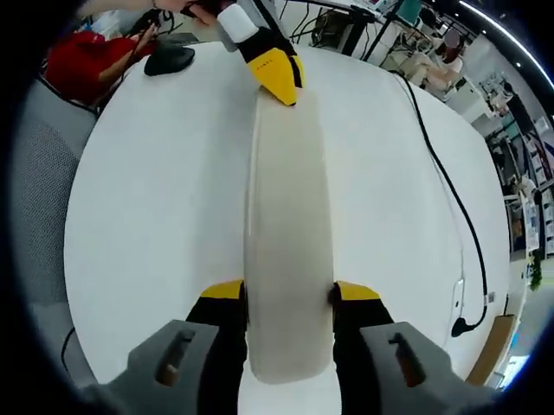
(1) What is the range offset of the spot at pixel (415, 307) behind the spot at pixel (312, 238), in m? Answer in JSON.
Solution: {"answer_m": 0.04}
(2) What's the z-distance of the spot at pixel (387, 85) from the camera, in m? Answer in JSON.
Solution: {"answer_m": 0.26}
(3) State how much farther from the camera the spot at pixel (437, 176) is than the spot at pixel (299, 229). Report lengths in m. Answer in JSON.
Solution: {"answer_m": 0.10}
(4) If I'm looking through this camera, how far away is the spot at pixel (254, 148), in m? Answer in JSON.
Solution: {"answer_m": 0.12}
